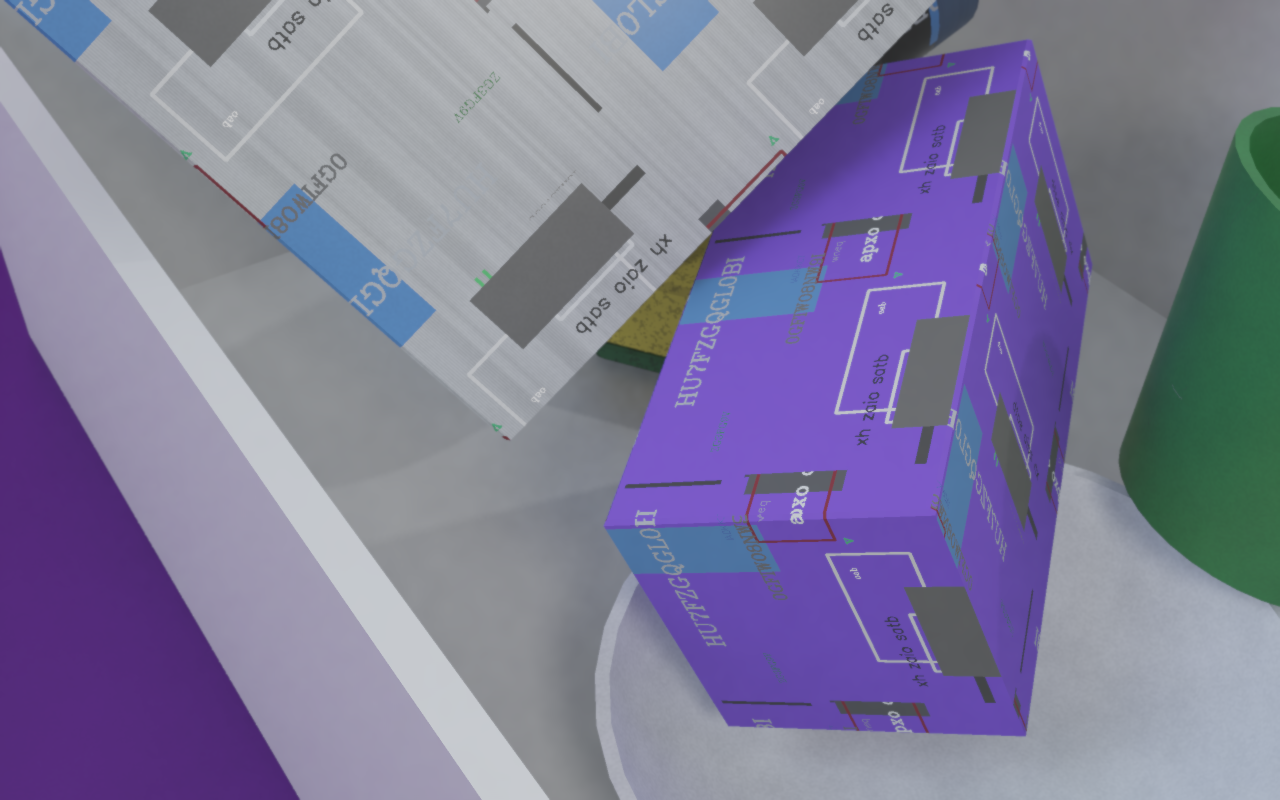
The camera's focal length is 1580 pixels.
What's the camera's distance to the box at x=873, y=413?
28.3 centimetres
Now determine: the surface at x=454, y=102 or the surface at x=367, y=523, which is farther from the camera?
The surface at x=367, y=523
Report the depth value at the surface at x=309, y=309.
49.1 centimetres
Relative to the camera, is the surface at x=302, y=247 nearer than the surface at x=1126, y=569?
Yes
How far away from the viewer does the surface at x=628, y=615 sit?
34.3 centimetres
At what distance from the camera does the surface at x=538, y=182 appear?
31.4 centimetres
